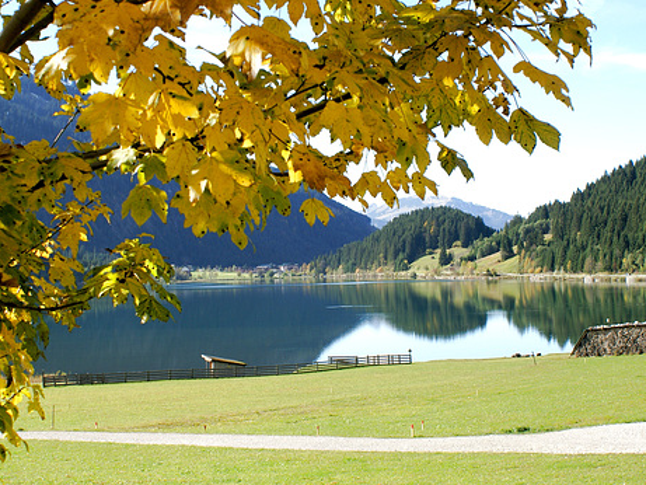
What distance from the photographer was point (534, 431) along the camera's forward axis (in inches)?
566

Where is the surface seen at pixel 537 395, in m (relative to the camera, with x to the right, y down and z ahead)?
(6.94, 4.97, 19.15)

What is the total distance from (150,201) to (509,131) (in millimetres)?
1261

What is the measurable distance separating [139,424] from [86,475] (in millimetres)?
7761

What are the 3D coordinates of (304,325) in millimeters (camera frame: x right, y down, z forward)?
(-2247, 10370, 74152)

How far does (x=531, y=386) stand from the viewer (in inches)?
844

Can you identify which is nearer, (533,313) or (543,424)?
(543,424)

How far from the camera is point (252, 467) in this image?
1144 centimetres

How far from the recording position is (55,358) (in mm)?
51913

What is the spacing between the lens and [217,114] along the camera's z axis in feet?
5.98

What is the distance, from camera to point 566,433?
13.7m

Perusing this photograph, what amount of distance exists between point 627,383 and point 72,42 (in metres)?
22.3

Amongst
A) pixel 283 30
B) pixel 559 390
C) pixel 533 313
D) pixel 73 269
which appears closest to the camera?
pixel 283 30

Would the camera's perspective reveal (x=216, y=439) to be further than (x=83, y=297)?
Yes

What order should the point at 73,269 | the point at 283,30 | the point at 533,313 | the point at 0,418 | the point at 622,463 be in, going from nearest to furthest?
the point at 283,30
the point at 0,418
the point at 73,269
the point at 622,463
the point at 533,313

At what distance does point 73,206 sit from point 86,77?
4.19 feet

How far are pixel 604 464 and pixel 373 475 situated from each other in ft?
13.2

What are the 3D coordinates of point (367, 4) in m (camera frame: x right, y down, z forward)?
(0.17, -0.91, 2.30)

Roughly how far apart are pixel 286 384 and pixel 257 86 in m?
27.2

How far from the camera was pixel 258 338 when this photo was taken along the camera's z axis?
62.7 meters

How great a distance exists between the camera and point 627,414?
1527 cm

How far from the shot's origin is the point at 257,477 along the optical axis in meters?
10.5

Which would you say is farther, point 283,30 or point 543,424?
point 543,424
